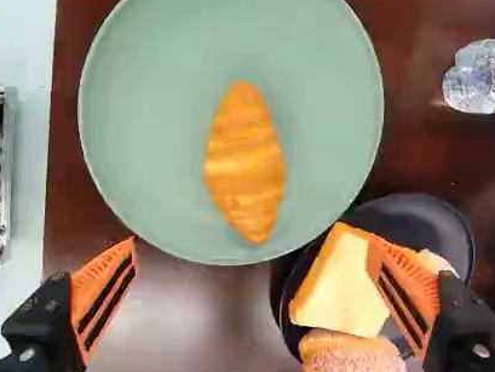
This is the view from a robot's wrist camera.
Q: What is the Euclidean distance between the croissant at pixel (246, 162) and the dark table at pixel (154, 358) in centimetres? Roughly is fine. Format: JSON
A: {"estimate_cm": 25}
Q: Can I get the width of the croissant at pixel (246, 162) in centimetres? Roughly is fine. Format: JSON
A: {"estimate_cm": 6}
Q: Which is at less depth: the croissant at pixel (246, 162) or the black plate at pixel (445, 224)? Format: JSON
A: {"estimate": "croissant"}
Q: which is deeper the green plate at pixel (132, 66) or the dark table at pixel (154, 358)
Format: JSON
A: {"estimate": "dark table"}
Q: what is distance between the black plate at pixel (445, 224) and the green plate at pixel (132, 66)
In centimetres, please. Roughly is fine. Format: JSON
A: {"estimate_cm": 36}
Q: Length of the croissant at pixel (246, 162) in centimetres? Roughly is fine. Format: JSON
A: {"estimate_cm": 13}
